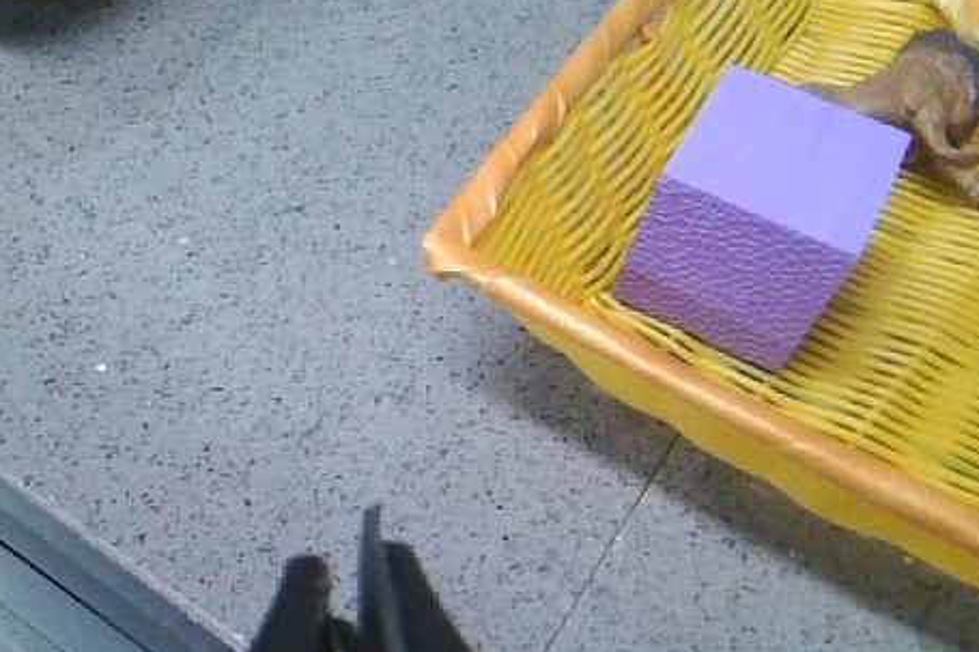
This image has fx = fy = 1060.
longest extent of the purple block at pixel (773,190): 8.1 centimeters
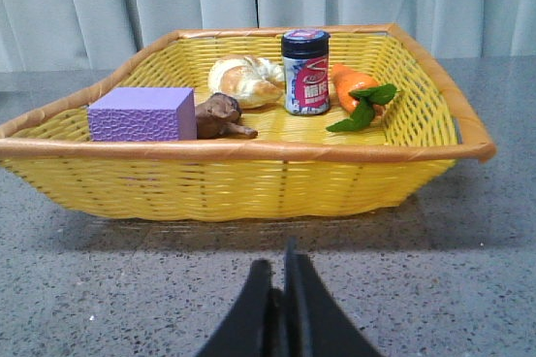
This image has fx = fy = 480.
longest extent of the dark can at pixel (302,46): 8.4 centimeters
